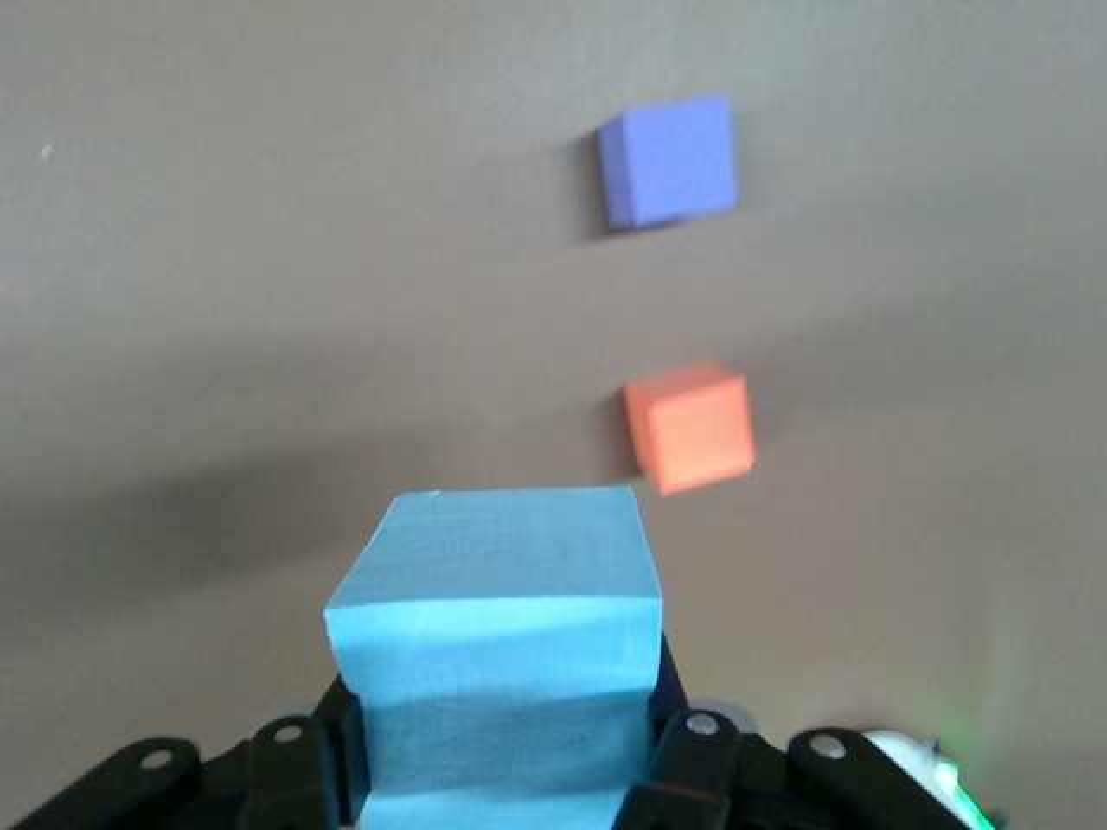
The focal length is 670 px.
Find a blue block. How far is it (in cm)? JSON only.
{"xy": [666, 156], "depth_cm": 36.3}
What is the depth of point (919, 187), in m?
0.456
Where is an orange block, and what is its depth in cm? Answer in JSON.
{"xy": [689, 414], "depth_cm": 41.2}
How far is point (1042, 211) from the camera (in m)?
0.475
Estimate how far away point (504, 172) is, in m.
0.412
